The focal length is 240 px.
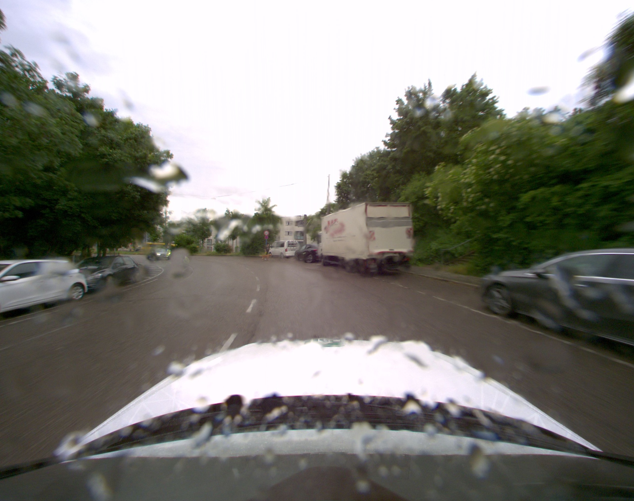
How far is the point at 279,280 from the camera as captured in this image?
36.8 feet

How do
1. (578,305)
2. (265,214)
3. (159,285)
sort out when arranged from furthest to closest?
(265,214), (159,285), (578,305)

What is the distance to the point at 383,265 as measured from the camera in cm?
1123

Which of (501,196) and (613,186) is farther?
(501,196)

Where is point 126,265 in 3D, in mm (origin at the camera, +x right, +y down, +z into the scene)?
(-9505, 724, 12233)

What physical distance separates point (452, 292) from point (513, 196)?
201 inches

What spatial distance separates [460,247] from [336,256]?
7.54m

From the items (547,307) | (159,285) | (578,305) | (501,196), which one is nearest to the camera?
(578,305)

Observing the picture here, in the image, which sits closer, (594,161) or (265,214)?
(594,161)

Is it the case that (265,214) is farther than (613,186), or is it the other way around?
(265,214)

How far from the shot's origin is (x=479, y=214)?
32.7ft

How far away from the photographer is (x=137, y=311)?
6424mm

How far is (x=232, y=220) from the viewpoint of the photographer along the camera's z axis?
118 feet

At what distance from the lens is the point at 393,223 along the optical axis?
11332 millimetres

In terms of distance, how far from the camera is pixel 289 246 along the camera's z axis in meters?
25.4

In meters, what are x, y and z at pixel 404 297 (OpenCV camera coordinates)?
(2.48, 1.31, 6.83)

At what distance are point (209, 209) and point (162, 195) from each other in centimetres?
2755

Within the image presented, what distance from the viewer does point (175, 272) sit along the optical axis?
57.6 ft

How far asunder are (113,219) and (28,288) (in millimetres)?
12949

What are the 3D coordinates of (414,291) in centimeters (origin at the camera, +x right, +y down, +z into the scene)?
(309, 128, 760)

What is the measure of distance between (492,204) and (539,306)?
20.6ft

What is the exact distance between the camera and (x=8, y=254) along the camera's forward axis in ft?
66.7

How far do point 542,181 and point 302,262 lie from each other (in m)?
15.8
